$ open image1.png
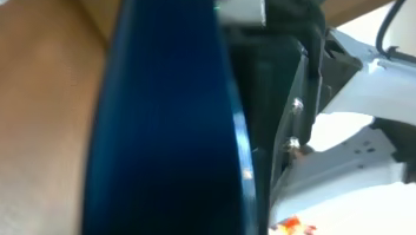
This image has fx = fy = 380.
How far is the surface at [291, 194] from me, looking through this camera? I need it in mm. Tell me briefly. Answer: Looks like 447 mm.
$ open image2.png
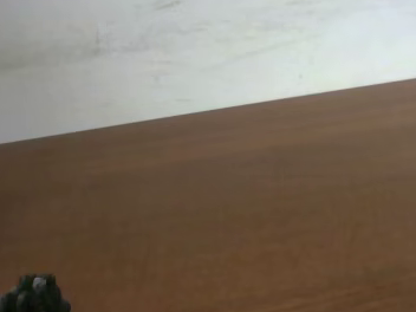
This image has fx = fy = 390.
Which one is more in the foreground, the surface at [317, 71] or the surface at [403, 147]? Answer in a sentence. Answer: The closer one is the surface at [403, 147].
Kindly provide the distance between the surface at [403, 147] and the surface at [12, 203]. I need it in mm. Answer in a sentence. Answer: I'd say 475 mm.
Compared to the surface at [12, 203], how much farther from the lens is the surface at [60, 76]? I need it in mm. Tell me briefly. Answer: Roughly 115 mm farther from the camera.
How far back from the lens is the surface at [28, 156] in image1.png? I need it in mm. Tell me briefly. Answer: 405 mm or so.
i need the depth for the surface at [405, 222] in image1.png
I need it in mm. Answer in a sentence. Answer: It's about 3526 mm away.
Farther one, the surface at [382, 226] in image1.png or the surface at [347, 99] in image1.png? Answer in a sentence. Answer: The surface at [382, 226] in image1.png sits farther back.
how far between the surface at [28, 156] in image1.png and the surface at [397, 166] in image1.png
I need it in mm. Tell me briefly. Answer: Looks like 402 mm.
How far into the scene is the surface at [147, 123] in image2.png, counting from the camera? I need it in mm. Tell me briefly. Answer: Around 626 mm.
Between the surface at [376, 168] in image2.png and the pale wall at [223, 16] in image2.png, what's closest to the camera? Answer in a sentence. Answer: The closer one is the surface at [376, 168] in image2.png.
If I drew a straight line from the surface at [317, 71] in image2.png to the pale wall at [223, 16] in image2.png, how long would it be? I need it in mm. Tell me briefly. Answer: Straight line: 168 mm.
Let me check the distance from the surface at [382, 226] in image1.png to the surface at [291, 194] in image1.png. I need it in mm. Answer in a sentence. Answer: I'd say 3530 mm.
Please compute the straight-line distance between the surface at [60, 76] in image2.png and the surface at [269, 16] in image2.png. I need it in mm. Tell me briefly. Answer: 326 mm
